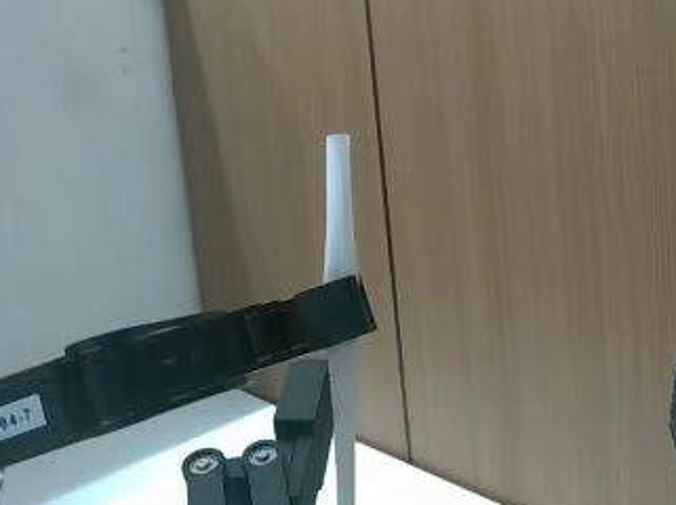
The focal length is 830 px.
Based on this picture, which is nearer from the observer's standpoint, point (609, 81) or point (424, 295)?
point (609, 81)

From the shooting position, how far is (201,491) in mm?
147

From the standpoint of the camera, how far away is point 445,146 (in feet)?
2.026

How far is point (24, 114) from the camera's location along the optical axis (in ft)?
2.776

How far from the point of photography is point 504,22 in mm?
541

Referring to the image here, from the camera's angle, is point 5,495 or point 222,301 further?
point 222,301

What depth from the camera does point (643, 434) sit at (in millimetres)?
526

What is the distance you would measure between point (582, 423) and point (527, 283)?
0.105 m

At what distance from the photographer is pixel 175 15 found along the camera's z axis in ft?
2.970

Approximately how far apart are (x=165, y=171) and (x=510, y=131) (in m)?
0.497

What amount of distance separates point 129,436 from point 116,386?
2.194ft

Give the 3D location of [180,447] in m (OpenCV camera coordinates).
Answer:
(-0.147, 0.184, 0.827)

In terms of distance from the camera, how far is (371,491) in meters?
0.699

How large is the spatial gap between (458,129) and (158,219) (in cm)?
45.5

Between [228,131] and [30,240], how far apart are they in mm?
222

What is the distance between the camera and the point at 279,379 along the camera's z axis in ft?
2.928

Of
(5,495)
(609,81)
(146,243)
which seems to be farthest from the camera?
(146,243)

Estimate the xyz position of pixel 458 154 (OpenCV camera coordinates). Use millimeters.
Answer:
(89, -73, 607)

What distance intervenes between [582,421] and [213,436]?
397 millimetres

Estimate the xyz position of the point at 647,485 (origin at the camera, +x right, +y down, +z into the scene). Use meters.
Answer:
(0.204, 0.154, 0.534)

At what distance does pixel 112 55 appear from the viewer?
2.923ft

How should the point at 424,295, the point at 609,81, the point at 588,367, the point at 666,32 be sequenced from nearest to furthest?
the point at 666,32 → the point at 609,81 → the point at 588,367 → the point at 424,295
